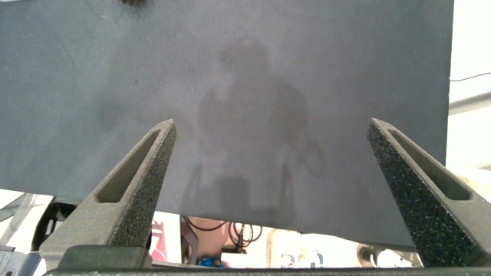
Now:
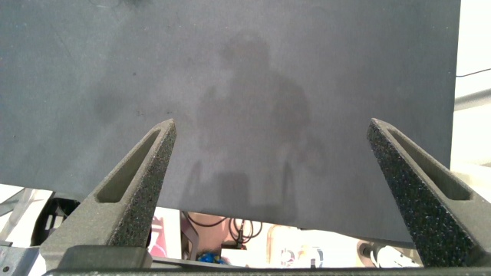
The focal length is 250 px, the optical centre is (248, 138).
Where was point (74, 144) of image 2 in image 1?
[76, 150]
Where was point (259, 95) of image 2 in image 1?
[258, 101]
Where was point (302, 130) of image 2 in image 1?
[300, 135]
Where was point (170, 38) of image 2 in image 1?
[171, 47]
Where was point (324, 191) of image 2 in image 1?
[322, 195]
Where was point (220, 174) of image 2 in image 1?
[220, 179]
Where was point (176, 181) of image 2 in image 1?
[177, 186]
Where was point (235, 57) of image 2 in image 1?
[234, 65]
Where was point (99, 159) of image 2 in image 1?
[101, 164]
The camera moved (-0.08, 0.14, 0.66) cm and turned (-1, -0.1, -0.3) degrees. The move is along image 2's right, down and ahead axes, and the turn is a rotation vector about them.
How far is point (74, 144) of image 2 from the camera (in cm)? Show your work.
Match in image 1: (76, 150)
Lens distortion: small
Corrected for the turn = (76, 150) rotated by (1, 0.1, 0.3) degrees = (77, 145)
Shift in x = 77 − 74 = 3 px, too small to triangulate
Estimated depth ≈ 27.2 cm
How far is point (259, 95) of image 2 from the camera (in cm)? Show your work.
Match in image 1: (258, 101)
Lens distortion: small
Corrected for the turn = (258, 101) rotated by (1, 0.1, 0.3) degrees = (259, 97)
Shift in y = 97 − 95 = 2 px, too small to triangulate
Estimated depth ≈ 30.1 cm
